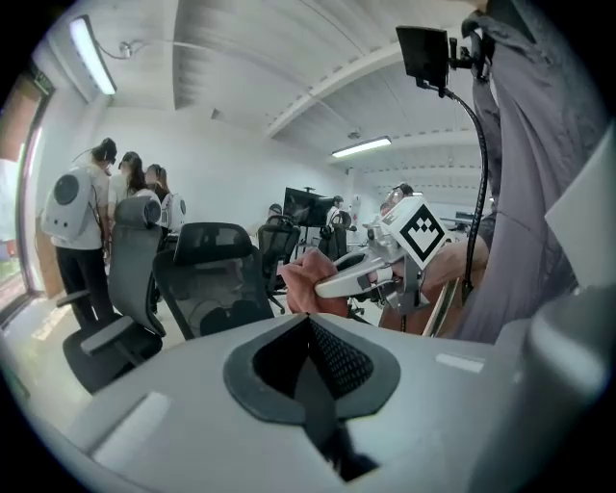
So how far away from us is the cloth near column 306, row 286 in this picture?
20 centimeters
So how far away from us is the point at column 355, row 173 in this picture?
430 centimeters
So how far away from us is the point at column 364, row 213 in this picture?
478 centimeters
